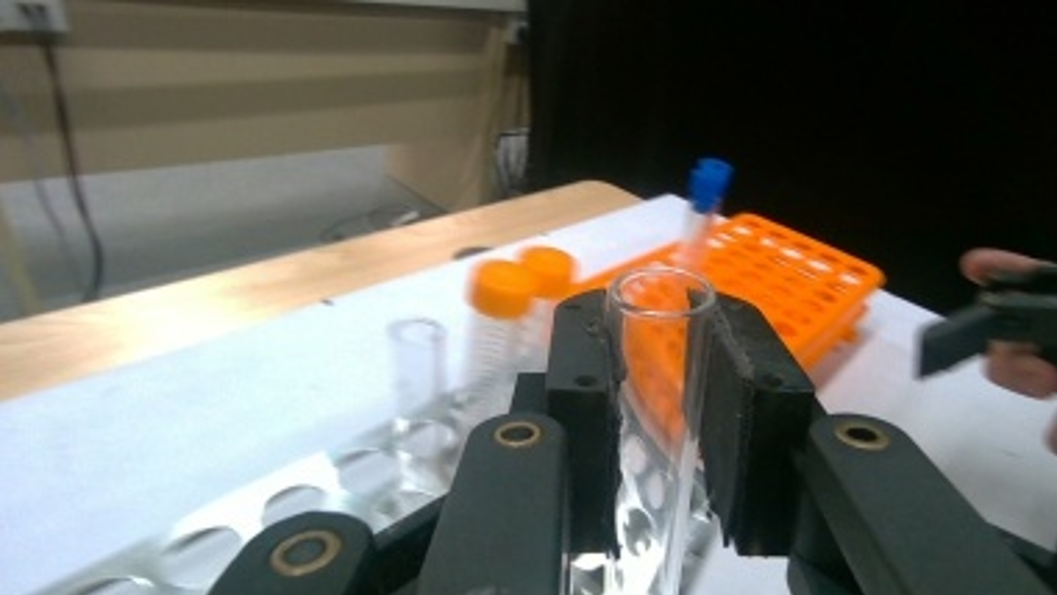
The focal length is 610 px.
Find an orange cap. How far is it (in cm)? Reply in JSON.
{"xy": [502, 293], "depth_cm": 18.7}
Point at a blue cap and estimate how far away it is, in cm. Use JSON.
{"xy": [710, 179], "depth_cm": 31.4}
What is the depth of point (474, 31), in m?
1.686
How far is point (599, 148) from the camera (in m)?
1.516
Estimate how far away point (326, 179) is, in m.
1.892
